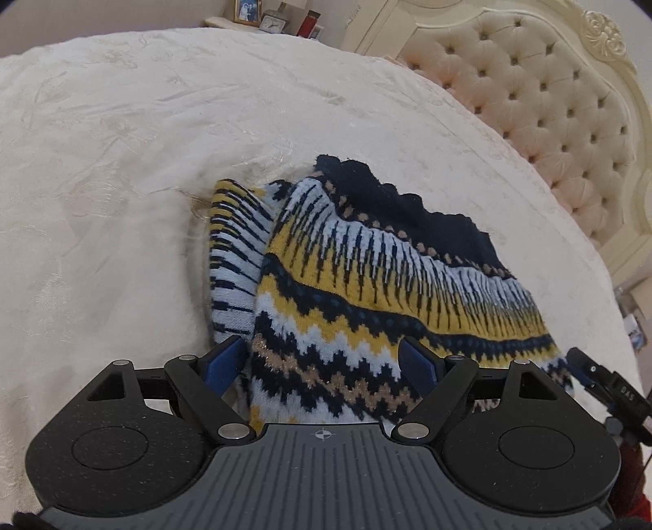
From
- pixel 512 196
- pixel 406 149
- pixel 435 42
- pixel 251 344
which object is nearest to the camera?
pixel 251 344

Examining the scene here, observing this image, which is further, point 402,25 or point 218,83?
point 402,25

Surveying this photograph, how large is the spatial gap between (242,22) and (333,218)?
50.74 inches

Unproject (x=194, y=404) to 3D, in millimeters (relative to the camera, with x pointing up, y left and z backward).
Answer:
(-35, 34, -69)

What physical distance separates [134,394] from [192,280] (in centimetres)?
11.3

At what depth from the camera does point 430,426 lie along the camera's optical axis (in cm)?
6.2

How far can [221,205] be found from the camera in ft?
0.62

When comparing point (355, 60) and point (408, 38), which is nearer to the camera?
point (355, 60)

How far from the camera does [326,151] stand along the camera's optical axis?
1.101ft

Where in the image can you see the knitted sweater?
(366, 285)

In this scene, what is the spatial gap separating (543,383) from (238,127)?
1.072 ft

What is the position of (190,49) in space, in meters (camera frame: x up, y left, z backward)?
(0.357, 0.213, -0.350)

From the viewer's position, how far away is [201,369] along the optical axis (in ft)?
0.32

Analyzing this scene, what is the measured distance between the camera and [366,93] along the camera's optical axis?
548 mm

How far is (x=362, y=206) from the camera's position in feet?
0.83

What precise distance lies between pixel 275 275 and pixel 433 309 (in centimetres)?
12.8

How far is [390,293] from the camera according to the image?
21.0 cm

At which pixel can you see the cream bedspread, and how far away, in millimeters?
(122, 171), 188 millimeters

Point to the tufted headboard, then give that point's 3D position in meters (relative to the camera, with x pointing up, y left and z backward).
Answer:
(550,122), at (0.584, -0.881, -0.810)

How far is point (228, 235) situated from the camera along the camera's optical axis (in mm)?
177
